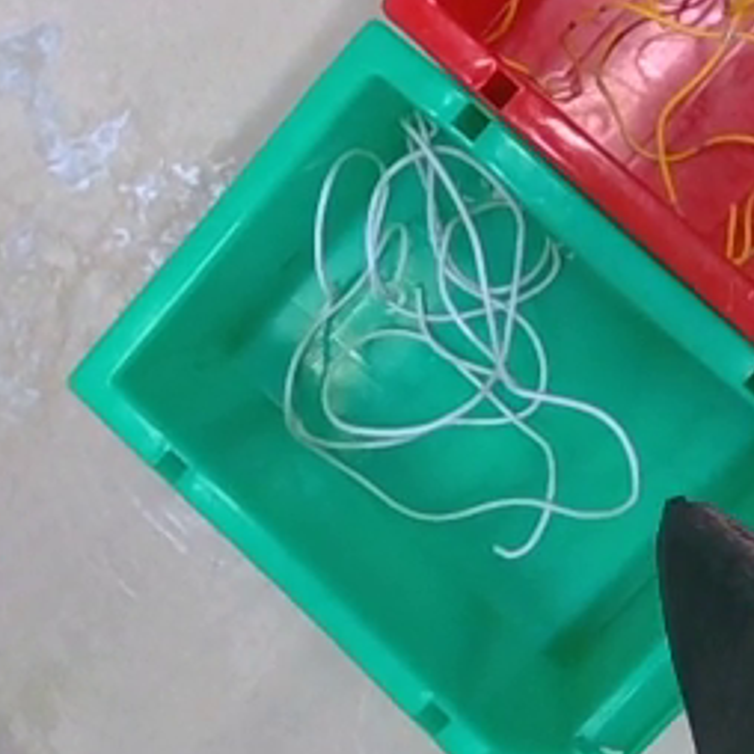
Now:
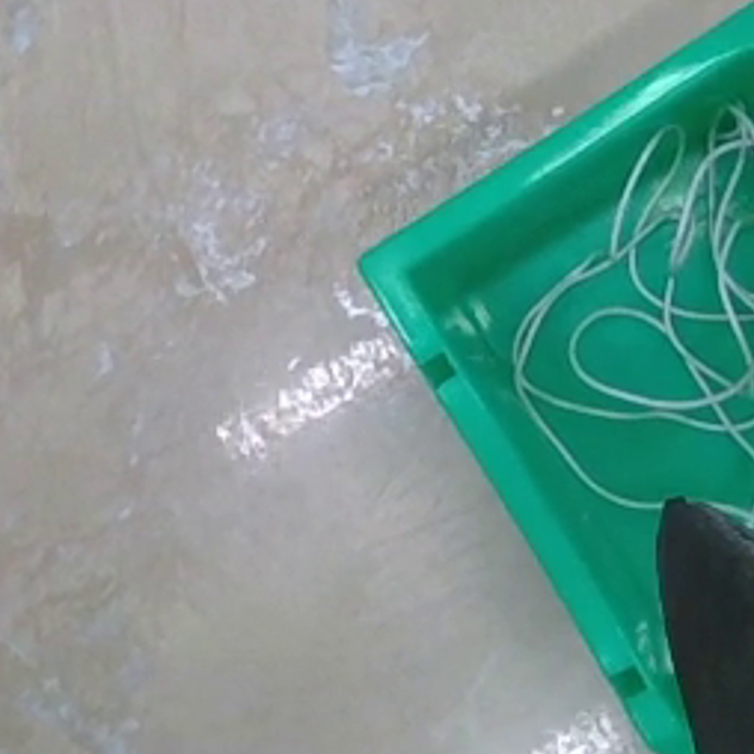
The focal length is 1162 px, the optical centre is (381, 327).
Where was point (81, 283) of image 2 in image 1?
out of view
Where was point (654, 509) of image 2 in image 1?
[469, 514]
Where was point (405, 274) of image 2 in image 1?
[118, 379]
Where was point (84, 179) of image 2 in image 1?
out of view
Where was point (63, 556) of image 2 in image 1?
out of view
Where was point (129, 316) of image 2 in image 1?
out of view
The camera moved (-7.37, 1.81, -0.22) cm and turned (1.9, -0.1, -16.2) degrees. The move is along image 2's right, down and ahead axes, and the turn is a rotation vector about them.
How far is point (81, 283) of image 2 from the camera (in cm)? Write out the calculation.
In image 1: out of view, so can't triangulate
Depth by eye ≈ 39.2 cm
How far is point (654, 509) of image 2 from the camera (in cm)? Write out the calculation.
In image 1: (469, 514)
Lens distortion: small
With the camera's turn undone = (469, 514) rotated by (-1.9, 0.1, 16.2) degrees = (410, 571)
Shift in x = 410 - 654 = -244 px
Pixels from centre = 410 - 381 = 29 px
Depth = (focal length · move right - pixels from centre · move ahead) / shift = (1162 · (-7.37) - 29 · (-0.22)) / (-244) = (-8563.94 - (-6.38)) / (-244) = -8557.56 / (-244) = 35.1 cm
